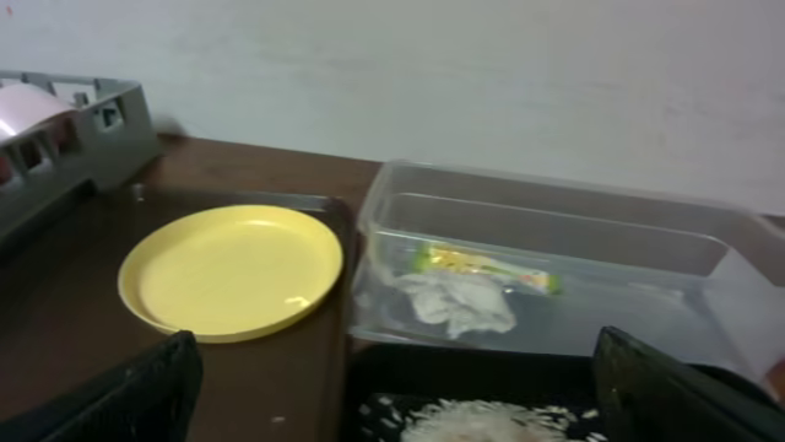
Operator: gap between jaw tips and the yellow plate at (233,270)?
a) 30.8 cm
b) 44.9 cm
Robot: a
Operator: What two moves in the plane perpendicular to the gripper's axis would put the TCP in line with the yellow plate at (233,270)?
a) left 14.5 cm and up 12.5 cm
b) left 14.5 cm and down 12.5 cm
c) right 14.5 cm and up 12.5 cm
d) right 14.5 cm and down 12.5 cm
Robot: b
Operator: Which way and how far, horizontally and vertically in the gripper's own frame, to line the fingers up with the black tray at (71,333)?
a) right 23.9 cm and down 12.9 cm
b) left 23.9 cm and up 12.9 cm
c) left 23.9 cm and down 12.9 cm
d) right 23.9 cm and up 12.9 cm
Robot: c
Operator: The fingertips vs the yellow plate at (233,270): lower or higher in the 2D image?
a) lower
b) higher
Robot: a
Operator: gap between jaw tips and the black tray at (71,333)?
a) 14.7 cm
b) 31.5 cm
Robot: b
